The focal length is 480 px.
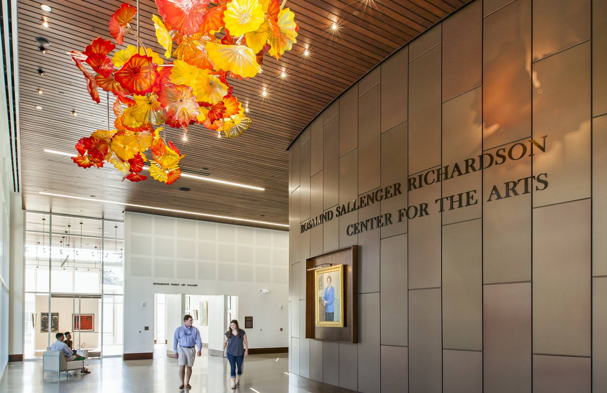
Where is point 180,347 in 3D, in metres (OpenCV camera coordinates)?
(-2.59, 3.19, 10.11)

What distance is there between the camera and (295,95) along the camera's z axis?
9.10 m

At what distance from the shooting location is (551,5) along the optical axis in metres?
4.96

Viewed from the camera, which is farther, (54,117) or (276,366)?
(276,366)

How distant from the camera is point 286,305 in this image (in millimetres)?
22875

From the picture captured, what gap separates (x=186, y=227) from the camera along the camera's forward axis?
798 inches

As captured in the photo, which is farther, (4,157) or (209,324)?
(209,324)

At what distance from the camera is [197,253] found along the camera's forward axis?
67.1 ft

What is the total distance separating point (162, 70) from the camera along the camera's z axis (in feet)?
11.0

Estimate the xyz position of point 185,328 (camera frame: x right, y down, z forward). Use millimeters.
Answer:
(-2505, 2793, 10164)

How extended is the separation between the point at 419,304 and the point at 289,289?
512cm

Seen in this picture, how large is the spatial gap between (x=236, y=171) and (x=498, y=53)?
9.26 metres

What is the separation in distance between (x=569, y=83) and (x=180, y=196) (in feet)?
44.4

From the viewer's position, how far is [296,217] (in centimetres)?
1093

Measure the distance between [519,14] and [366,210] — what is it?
370 centimetres

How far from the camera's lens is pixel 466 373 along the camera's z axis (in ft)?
18.1

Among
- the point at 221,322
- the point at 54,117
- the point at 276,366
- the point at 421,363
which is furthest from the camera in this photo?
the point at 221,322

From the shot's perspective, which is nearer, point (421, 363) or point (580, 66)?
point (580, 66)

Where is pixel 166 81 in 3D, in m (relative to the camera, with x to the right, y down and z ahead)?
(-0.95, -0.80, 3.34)

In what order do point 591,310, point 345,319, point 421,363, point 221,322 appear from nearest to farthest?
1. point 591,310
2. point 421,363
3. point 345,319
4. point 221,322

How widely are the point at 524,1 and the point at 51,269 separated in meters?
20.2

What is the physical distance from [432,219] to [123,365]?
13396mm

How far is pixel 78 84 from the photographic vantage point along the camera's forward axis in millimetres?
8391
